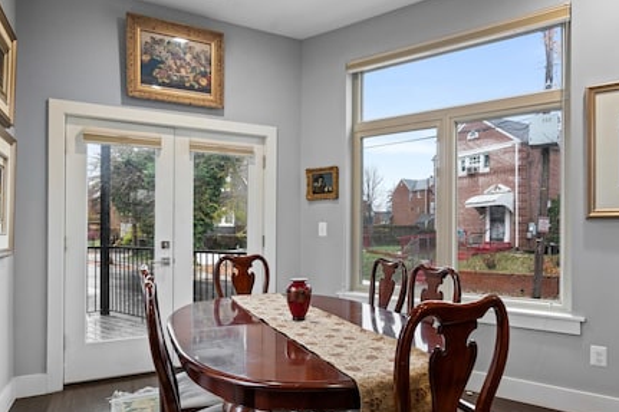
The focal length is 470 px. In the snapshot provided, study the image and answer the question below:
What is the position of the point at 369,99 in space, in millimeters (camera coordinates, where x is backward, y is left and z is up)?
(-4160, -541, 930)

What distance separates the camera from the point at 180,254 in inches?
156

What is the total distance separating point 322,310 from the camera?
2385 mm

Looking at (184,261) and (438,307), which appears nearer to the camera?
(438,307)

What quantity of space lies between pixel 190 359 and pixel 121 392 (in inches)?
84.5

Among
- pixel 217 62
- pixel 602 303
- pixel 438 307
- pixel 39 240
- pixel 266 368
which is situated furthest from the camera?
pixel 217 62

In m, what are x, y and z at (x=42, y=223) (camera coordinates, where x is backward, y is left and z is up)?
(-3.52, 1.88, -0.13)

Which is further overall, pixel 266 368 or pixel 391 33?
pixel 391 33

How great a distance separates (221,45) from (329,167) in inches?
54.0

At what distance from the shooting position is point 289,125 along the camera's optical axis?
4.48 meters

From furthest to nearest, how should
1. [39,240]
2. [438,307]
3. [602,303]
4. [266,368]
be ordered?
[39,240], [602,303], [266,368], [438,307]

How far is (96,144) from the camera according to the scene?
3.74m

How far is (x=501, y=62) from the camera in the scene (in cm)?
335

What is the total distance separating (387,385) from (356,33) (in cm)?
347

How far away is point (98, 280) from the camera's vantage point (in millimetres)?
3696

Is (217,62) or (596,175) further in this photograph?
(217,62)

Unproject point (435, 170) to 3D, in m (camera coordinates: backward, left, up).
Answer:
(-3.65, -1.00, 0.28)

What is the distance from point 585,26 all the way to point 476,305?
2.62 m

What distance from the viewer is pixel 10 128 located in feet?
10.9

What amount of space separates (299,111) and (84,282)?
2339mm

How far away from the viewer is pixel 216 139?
4.16 m

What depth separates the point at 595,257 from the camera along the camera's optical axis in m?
2.79

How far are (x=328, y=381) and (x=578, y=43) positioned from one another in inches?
110
